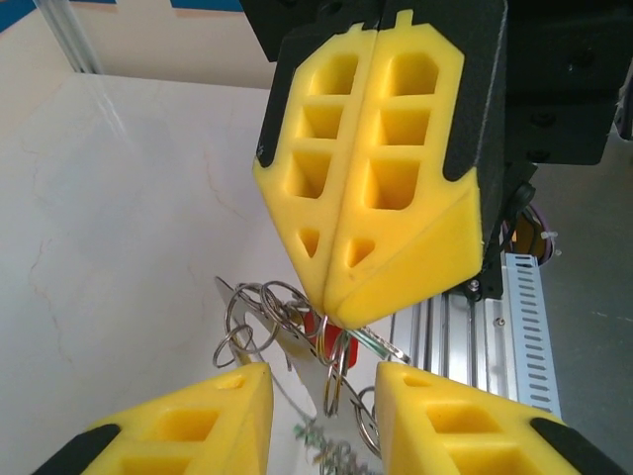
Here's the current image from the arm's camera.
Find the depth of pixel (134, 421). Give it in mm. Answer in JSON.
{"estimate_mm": 66}
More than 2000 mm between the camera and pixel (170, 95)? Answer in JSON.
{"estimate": false}
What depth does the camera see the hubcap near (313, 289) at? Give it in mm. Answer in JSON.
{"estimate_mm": null}
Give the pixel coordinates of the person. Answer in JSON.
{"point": null}
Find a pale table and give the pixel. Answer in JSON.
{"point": [118, 198]}
